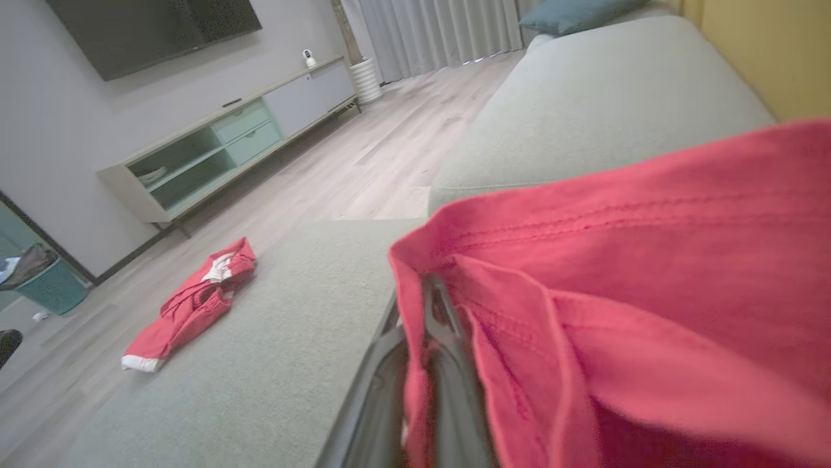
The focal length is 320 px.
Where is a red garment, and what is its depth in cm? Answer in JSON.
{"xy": [197, 304], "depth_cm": 43.2}
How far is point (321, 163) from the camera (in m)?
2.157
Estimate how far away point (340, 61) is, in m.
2.744
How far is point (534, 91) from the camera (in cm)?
76.3
